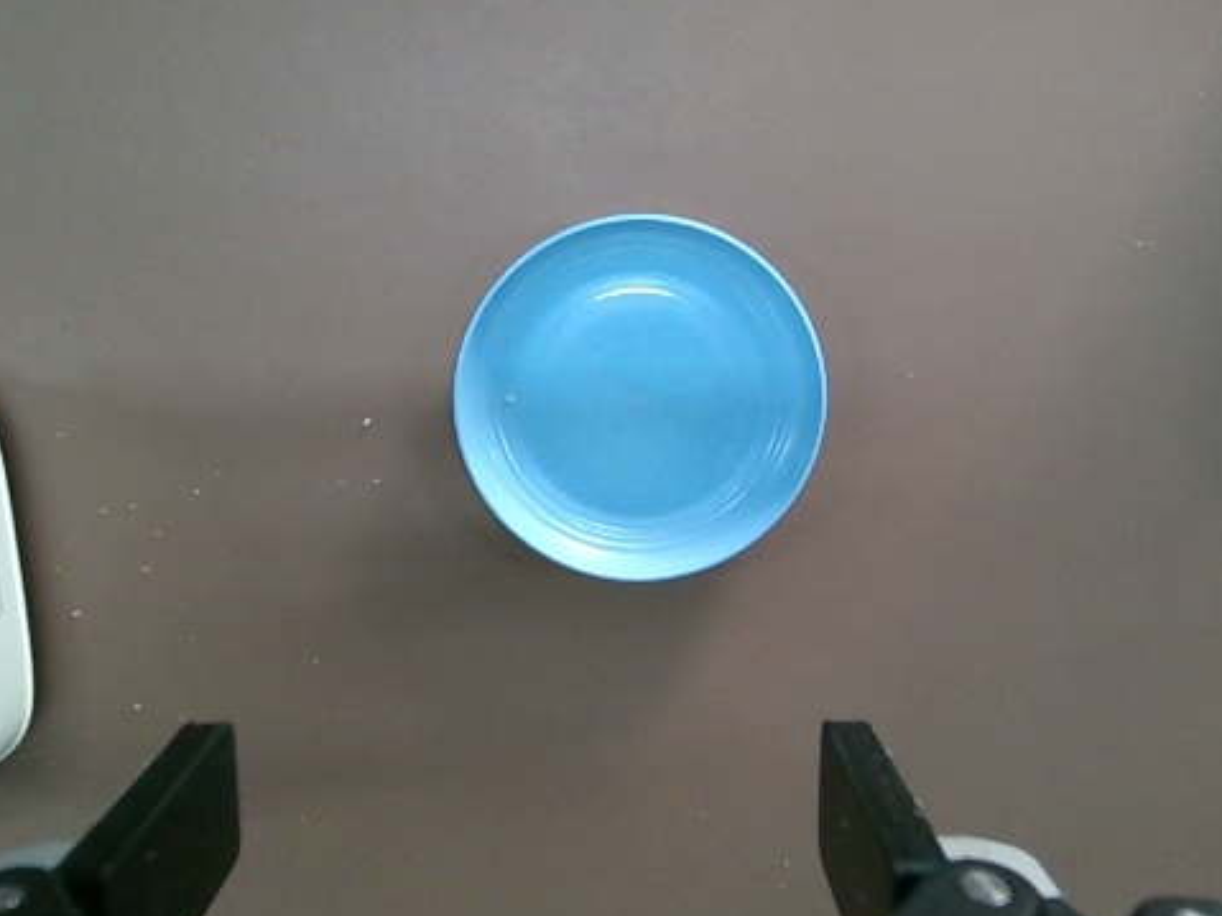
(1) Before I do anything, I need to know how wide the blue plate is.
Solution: 0.200 metres
